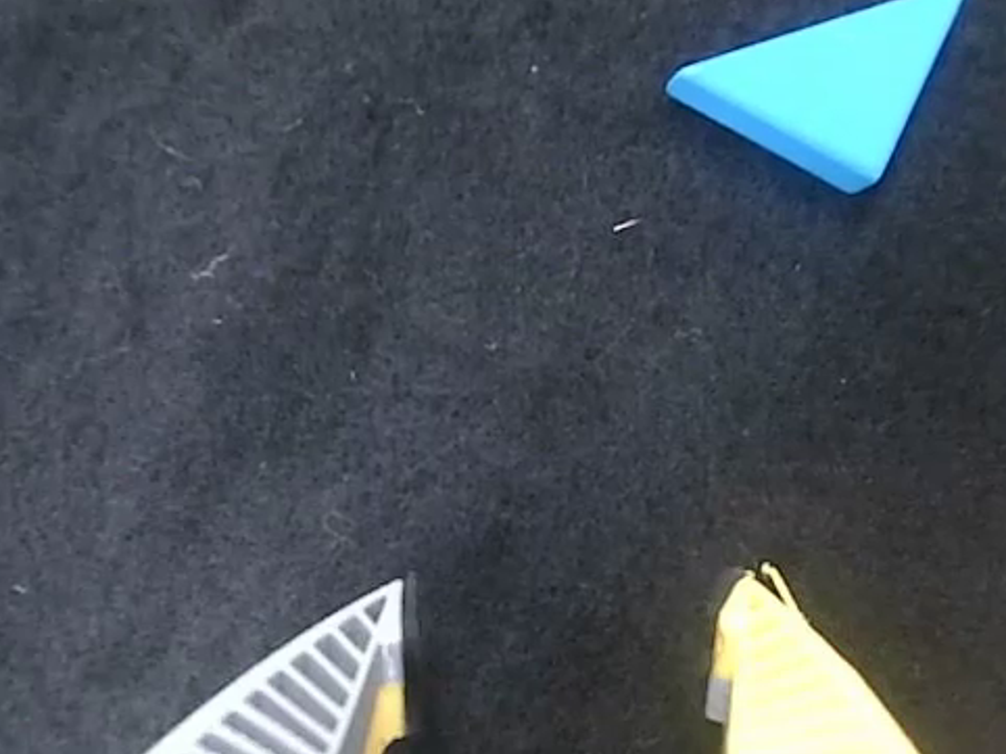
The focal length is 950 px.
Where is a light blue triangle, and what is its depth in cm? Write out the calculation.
Pixel: (823, 82)
Edge pixels: (814, 26), (866, 189)
Size in the image = √((866 − 814)² + (189 − 26)²) = 171 px
Actual size ≈ 2.4 cm
Depth = focal length × actual size / size in the image = 950 × 2.4 / 171 = 13.3 cm
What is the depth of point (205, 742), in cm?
9.6
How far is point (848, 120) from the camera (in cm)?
13.8
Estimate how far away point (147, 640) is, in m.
0.13
